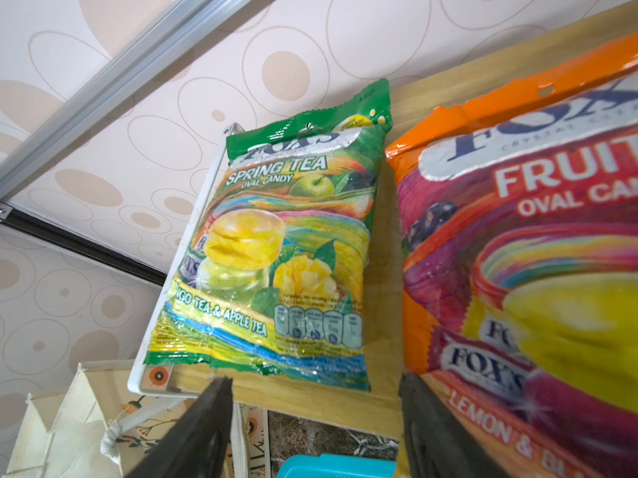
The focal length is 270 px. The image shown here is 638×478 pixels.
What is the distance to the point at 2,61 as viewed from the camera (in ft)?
1.013

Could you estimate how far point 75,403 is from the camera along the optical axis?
290 mm

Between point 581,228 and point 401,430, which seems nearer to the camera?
point 581,228

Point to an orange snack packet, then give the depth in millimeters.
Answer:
[555, 256], 75 millimeters

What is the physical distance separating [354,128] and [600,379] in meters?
0.141

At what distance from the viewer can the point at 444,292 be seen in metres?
0.093

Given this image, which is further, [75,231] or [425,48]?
[75,231]

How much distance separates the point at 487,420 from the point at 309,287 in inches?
2.78

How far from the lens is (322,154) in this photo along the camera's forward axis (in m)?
0.151

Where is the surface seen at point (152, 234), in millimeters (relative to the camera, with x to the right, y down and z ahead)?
(-404, -10, 644)

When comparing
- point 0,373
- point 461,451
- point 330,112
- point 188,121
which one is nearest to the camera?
point 461,451

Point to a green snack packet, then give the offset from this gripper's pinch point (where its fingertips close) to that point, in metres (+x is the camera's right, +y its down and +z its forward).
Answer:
(278, 256), offset (-0.017, -0.042, 0.031)

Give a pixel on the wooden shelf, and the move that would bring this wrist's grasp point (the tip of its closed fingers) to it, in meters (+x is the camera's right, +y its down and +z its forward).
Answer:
(388, 351), offset (0.033, -0.003, 0.025)

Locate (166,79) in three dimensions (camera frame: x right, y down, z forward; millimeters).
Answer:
(-187, -184, 325)

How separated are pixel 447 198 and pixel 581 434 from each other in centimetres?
7.1

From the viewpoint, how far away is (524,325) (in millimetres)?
77

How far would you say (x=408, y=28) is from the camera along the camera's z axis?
0.273 metres

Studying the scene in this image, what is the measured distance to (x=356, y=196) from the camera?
13.2cm

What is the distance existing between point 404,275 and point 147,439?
32.7 centimetres

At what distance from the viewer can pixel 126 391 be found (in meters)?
0.301
